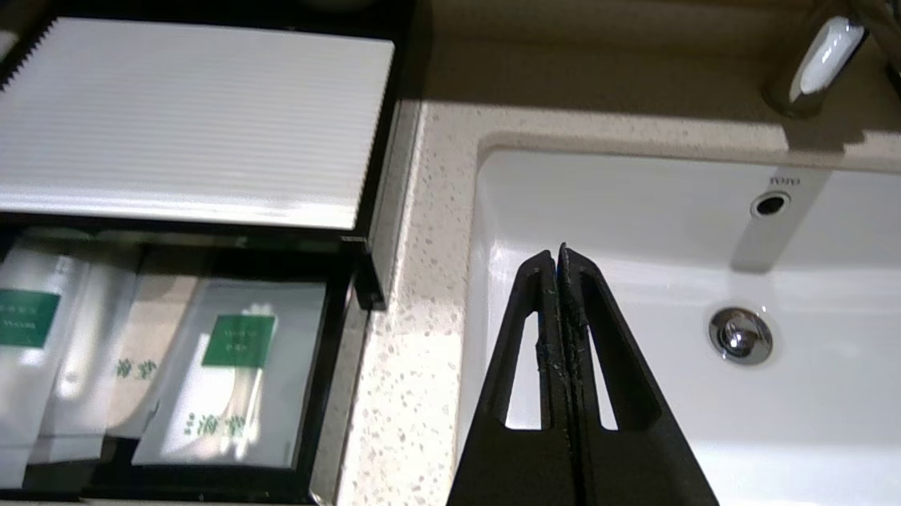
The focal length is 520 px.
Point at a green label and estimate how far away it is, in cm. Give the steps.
Position in the image: (240, 337)
Endpoints: (210, 339), (270, 342)
Size in the image = √((270 - 210)² + (342 - 339)²) = 60 px
True size ≈ 2.9 cm
Depth = focal length · true size / size in the image = 520 · 2.9 / 60 = 25.1 cm
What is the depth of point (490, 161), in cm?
38.8
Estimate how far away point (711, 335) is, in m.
0.46
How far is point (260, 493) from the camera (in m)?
0.23
